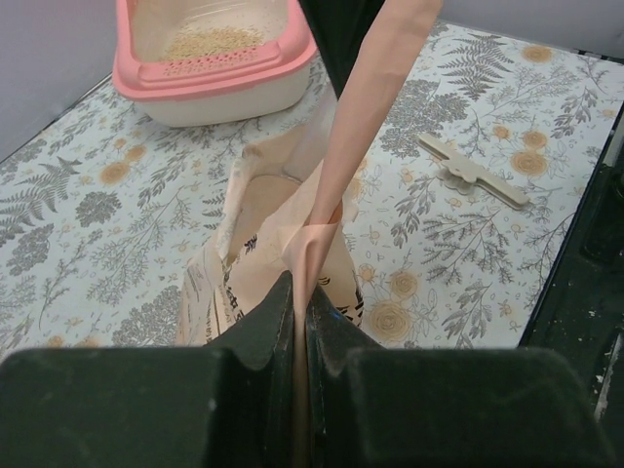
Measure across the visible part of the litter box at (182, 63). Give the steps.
Actual span ≈ 25.1 cm
Edge pixels: (114, 63), (309, 63)
Span in pixels = 309 − 114 = 195 px
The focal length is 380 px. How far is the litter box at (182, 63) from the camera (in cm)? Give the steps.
Depth = focal length × actual span ÷ span in pixels = 380 × 25.1 ÷ 195 = 48.9 cm
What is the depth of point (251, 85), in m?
0.463
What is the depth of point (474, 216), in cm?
41.7
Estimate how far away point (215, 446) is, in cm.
3.2
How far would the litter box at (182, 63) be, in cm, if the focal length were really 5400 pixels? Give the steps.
Depth = focal length × actual span ÷ span in pixels = 5400 × 25.1 ÷ 195 = 695.1 cm
